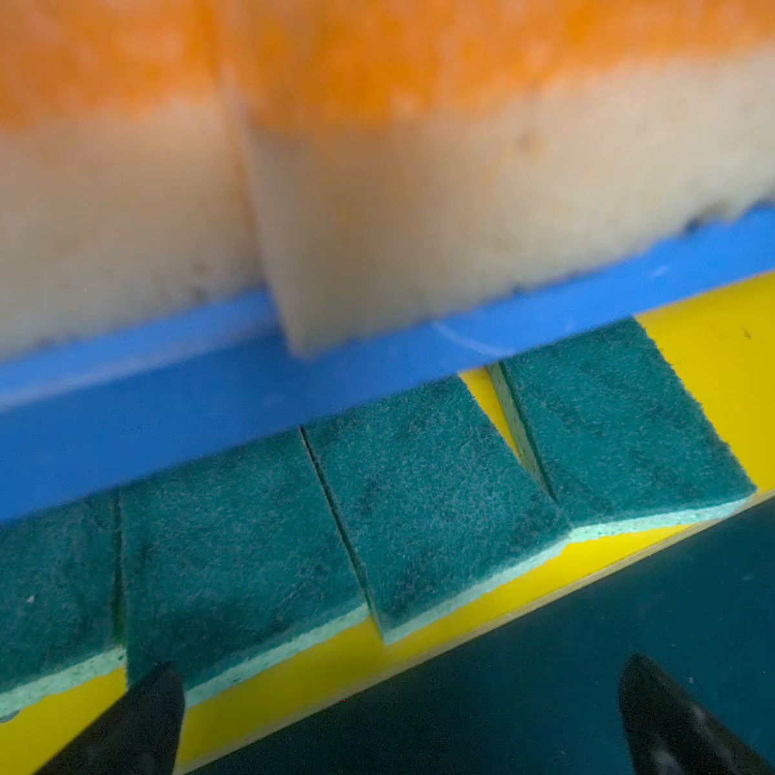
What's the approach distance from the fingertips to the green sponge @ column 242, row 588? Answer in cm. No need to be exact. Answer in JSON. Answer: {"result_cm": 4}
Which side of the fingers is the green sponge @ column 242, row 588 on, and how far over? Answer in cm. No need to be exact. Answer in JSON. Use signs: + is left. Answer: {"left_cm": 5}
